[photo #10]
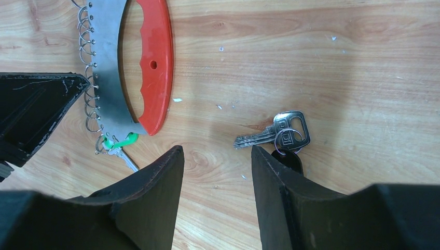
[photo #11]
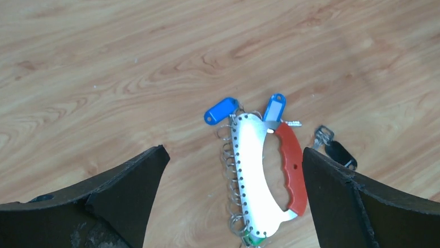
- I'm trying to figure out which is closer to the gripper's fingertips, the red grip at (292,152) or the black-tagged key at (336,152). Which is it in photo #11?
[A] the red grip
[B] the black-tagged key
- [A]
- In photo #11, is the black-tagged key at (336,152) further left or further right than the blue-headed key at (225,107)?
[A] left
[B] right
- [B]
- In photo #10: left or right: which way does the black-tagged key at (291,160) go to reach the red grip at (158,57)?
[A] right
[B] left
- [B]
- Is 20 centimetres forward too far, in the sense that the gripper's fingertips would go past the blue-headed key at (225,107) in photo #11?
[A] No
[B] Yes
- [B]
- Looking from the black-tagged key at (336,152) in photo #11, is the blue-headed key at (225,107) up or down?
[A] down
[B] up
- [B]
